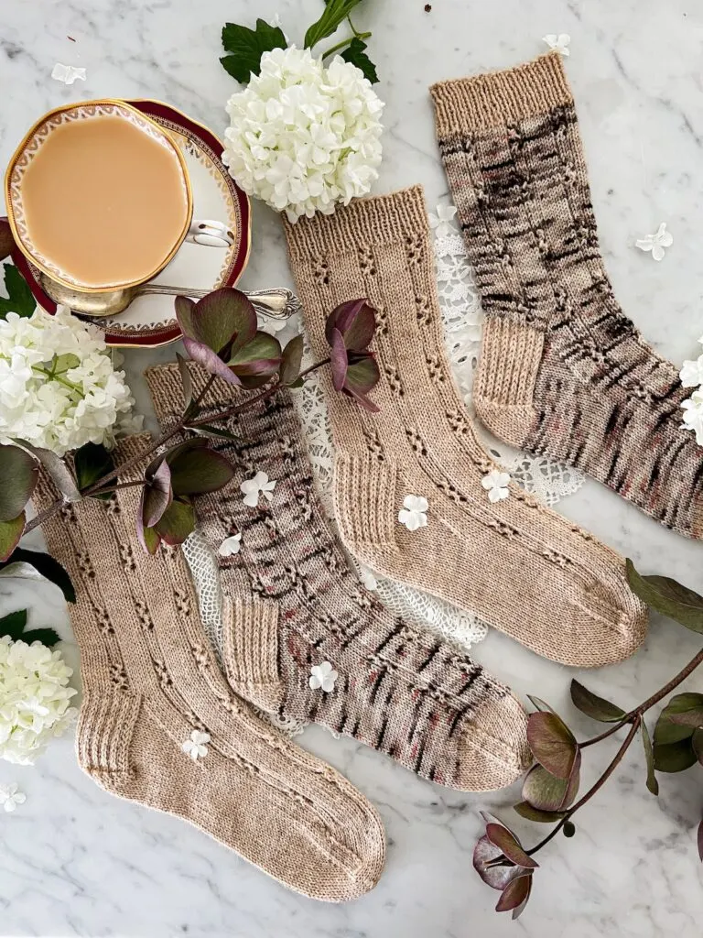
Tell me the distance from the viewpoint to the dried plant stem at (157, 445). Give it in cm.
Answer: 61.4
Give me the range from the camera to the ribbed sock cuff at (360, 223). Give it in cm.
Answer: 68.4
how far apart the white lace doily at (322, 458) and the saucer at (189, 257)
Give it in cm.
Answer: 15.3
